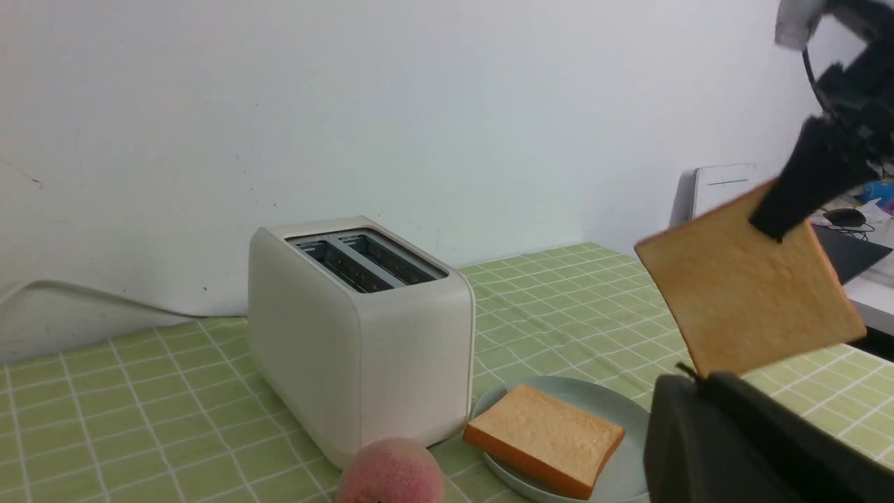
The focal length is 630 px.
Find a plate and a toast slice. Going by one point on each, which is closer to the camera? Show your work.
Plate: pixel (584, 395), depth ≈ 67.7 cm
Toast slice: pixel (557, 442), depth ≈ 56.0 cm
Comparison: 56.0 < 67.7
Answer: toast slice
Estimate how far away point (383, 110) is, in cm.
88.5
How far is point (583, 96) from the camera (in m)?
1.117
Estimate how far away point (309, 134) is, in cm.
83.0
